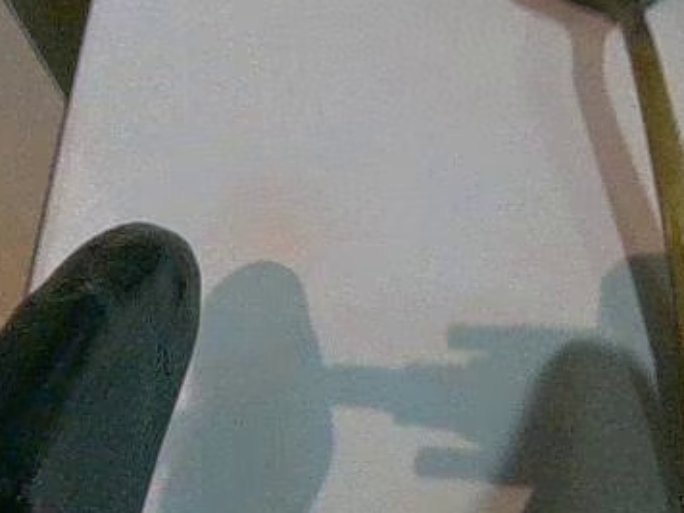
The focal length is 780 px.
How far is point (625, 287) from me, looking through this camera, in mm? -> 114 mm
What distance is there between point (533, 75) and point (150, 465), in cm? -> 8.9 cm
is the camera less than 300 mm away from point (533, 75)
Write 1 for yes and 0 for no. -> 1
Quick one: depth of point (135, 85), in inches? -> 5.7 in
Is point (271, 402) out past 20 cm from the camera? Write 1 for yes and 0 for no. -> 0
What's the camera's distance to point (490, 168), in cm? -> 12.6 cm
